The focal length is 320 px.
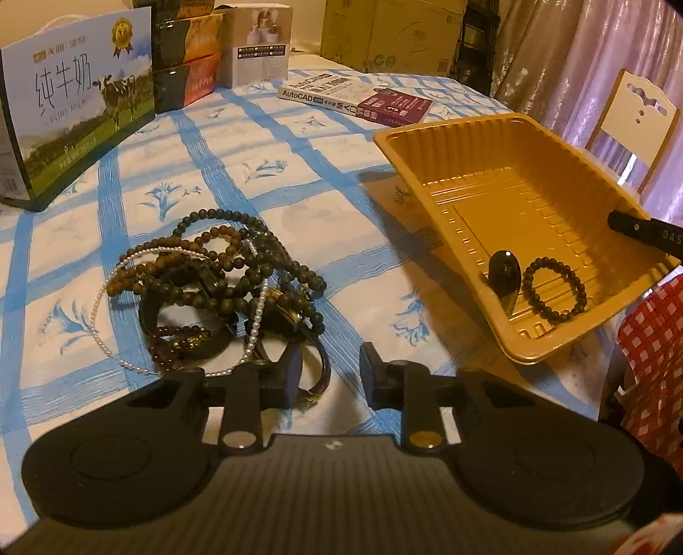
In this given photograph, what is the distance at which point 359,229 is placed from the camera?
28.0 centimetres

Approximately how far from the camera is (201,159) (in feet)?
1.105

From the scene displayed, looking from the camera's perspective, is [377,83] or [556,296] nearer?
[556,296]

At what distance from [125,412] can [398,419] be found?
146 mm

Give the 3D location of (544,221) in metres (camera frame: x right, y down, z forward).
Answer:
(0.227, -0.053, 0.283)

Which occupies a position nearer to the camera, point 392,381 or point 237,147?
point 392,381

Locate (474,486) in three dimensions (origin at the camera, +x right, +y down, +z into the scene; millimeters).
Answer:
(26, 39, 43)

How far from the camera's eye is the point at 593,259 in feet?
0.782

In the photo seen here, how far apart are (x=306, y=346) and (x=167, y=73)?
0.502 meters

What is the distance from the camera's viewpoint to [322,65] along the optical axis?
0.803m

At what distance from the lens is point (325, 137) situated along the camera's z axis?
1.339ft

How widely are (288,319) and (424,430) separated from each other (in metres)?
0.128

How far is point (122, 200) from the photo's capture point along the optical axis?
271 millimetres

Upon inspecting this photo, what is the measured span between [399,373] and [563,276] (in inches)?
9.29

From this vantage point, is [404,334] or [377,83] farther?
[377,83]

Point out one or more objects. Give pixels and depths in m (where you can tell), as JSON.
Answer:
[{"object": "milk carton box", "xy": [73, 103]}, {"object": "dark bead bracelet", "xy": [555, 288]}, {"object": "pearl string", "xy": [261, 303]}, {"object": "blue-checked tablecloth", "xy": [342, 239], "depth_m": 0.267}, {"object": "small white box", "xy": [261, 43], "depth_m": 0.513}, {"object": "yellow plastic tray", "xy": [512, 214], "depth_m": 0.296}]

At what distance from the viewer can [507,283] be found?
0.586 ft

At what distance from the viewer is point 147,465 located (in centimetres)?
4.5
